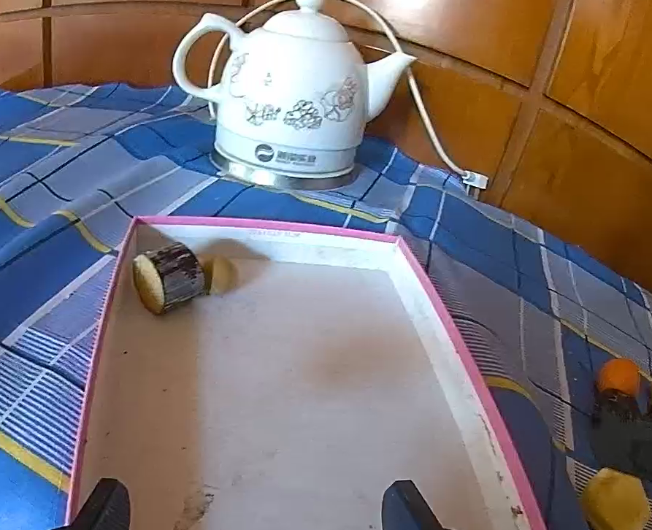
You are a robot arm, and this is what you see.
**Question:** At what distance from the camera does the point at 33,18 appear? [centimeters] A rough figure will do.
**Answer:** Looks like 60 cm.

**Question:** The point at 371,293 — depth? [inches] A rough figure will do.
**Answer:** 12 in or so.

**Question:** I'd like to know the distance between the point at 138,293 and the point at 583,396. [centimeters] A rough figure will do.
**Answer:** approx 32 cm

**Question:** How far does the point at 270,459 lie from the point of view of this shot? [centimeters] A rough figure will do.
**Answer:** Depth: 18 cm.

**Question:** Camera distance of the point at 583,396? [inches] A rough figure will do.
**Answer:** 12 in or so.

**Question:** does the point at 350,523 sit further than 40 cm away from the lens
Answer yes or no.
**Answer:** No

